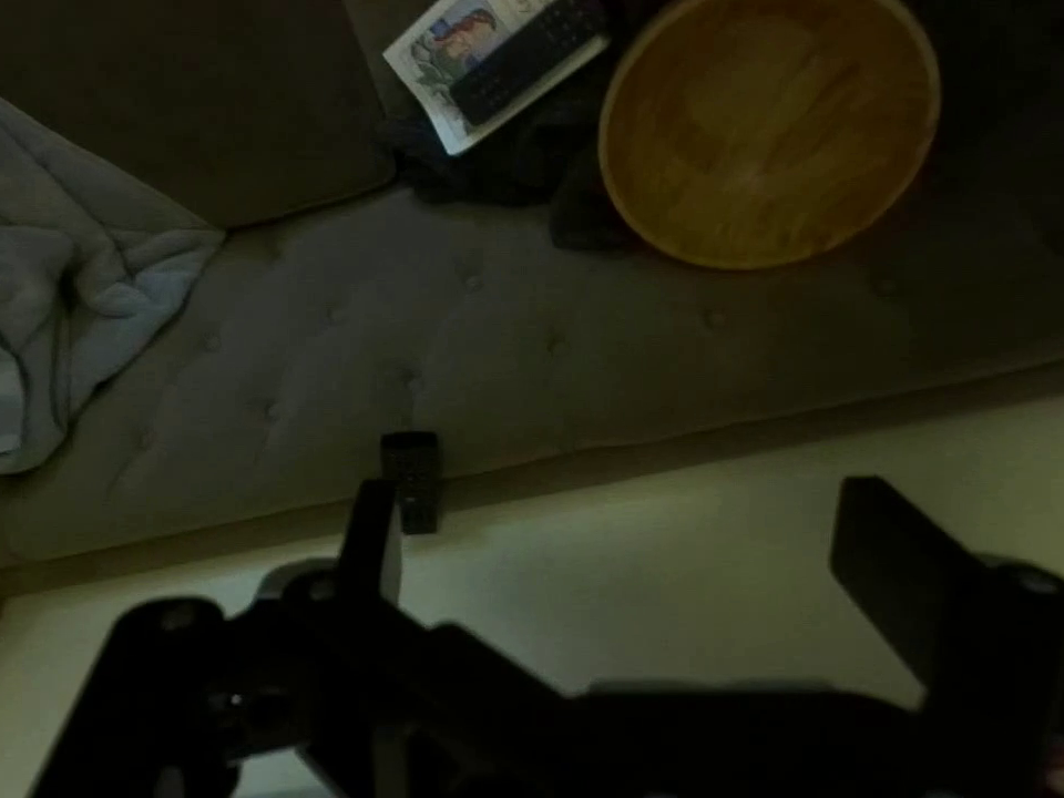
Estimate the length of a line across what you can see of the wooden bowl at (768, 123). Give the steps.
Physical size ≈ 26.9 cm
Opposite edges: (601, 134), (932, 134)
Size in pixels = 932 − 601 = 331 px
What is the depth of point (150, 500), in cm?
88.4
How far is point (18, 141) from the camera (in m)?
0.847
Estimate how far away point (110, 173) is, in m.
0.889
